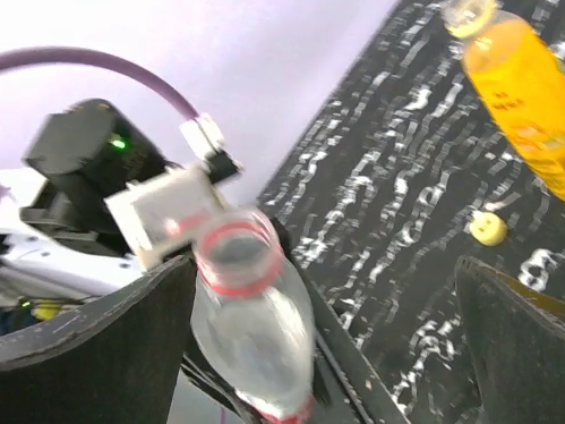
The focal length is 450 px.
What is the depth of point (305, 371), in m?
0.200
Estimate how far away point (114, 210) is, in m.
0.204
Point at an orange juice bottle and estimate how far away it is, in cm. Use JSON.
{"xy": [538, 103], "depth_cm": 29.9}
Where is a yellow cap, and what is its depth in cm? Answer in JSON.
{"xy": [488, 229], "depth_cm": 43.0}
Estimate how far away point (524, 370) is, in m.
0.095
